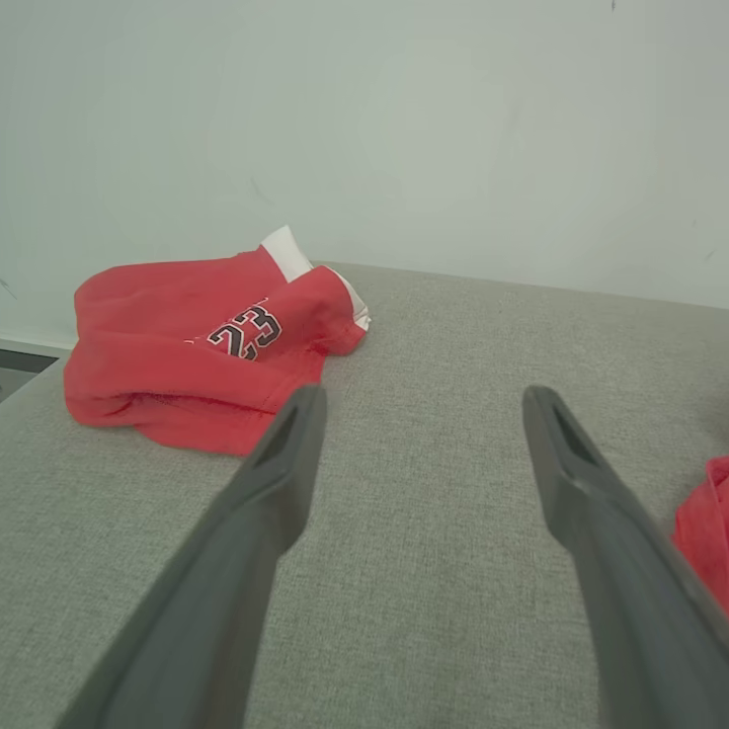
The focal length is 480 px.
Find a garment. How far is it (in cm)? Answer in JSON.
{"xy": [143, 381], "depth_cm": 24.3}
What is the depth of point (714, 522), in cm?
19.8
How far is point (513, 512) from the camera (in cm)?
22.5
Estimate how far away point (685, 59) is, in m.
0.49
